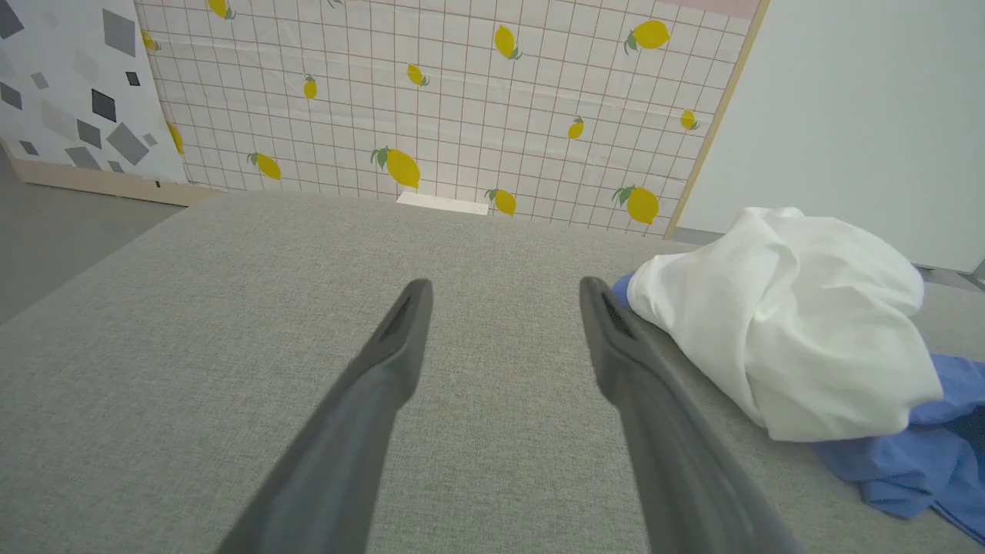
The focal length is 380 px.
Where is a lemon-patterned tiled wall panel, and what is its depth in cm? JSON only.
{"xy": [461, 100], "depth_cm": 80.2}
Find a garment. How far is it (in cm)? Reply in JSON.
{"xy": [792, 347], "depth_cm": 18.9}
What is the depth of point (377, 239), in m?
0.34
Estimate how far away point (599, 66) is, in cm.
75.0
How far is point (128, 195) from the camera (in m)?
1.00
